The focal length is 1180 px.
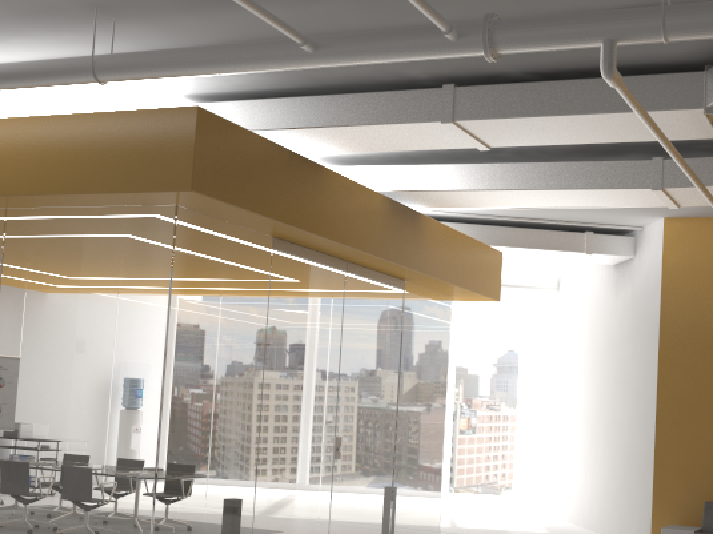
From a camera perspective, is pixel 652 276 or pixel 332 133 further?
pixel 652 276

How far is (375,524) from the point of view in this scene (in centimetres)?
1400

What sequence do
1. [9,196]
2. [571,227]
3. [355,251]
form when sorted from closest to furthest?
[9,196] → [355,251] → [571,227]

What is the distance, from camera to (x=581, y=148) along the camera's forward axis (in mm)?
12407

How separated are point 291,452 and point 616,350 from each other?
729 cm

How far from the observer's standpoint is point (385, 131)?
1053cm

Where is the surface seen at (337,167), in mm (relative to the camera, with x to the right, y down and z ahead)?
(-210, -1121, 13342)

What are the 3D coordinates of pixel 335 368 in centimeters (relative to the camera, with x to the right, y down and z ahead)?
(-24, 112, 1300)

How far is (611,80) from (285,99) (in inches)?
161

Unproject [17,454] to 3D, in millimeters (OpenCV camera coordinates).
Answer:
(-3026, 1681, 10499)

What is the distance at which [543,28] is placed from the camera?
24.3 feet

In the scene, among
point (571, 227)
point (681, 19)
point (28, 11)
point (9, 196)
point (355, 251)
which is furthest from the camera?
point (571, 227)

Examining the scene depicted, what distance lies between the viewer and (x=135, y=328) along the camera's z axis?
10.2 meters

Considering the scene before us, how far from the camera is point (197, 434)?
34.3ft

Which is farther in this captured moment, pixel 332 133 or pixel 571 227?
pixel 571 227

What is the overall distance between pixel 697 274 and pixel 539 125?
6.67 meters

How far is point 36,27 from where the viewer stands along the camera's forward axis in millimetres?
9472

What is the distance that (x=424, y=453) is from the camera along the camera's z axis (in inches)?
606

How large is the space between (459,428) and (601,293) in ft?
19.5

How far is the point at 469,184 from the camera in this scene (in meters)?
12.6

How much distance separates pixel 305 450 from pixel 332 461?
0.67 meters

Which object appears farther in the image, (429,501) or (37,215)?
(429,501)

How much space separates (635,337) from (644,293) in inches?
27.0
